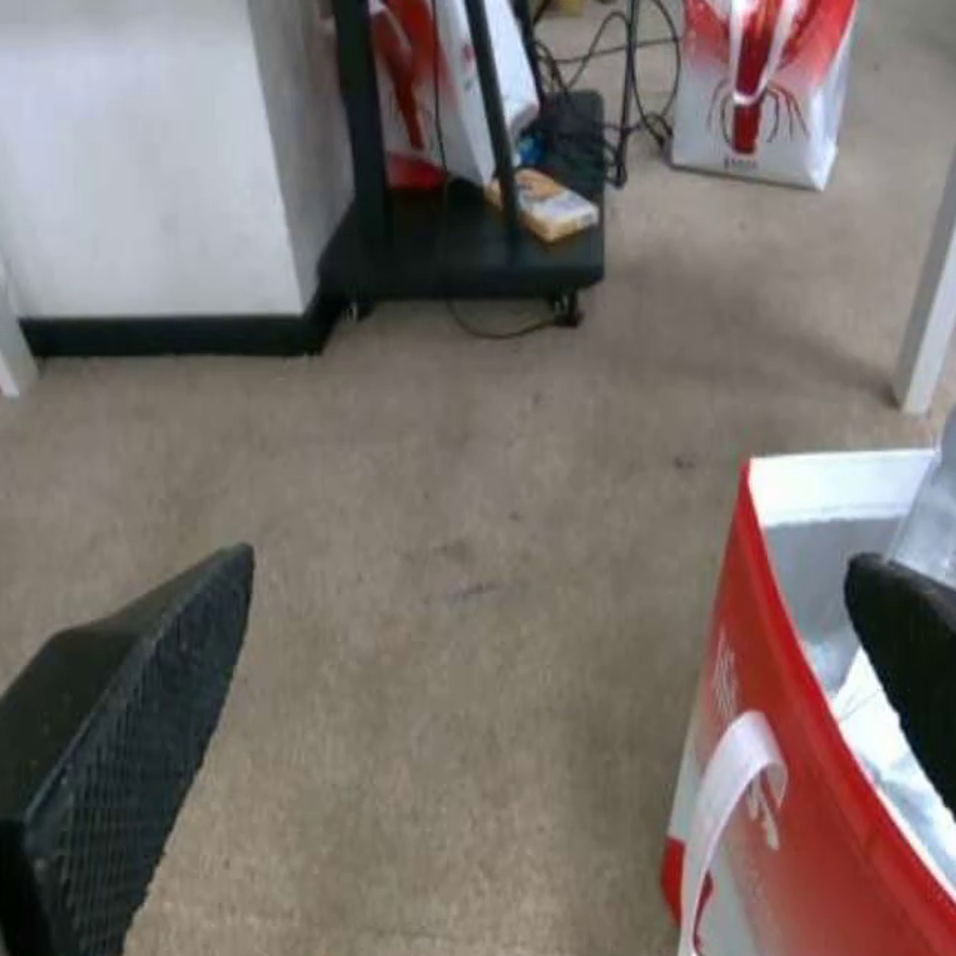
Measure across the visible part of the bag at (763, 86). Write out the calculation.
Physical size ≈ 29.2 cm
Opposite edges: (679, 78), (843, 95)
Apparent size = √((843 - 679)² + (95 - 78)²) = 165 px
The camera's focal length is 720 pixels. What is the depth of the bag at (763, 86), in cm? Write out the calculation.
Distance from the camera = focal length · physical size / apparent size = 720 · 29.2 / 165 = 127.4 cm
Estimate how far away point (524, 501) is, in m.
0.805
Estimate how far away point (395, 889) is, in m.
0.525
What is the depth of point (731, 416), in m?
0.883
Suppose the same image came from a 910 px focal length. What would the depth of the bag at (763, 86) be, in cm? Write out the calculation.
Distance from the camera = focal length · physical size / apparent size = 910 · 29.2 / 165 = 161.0 cm
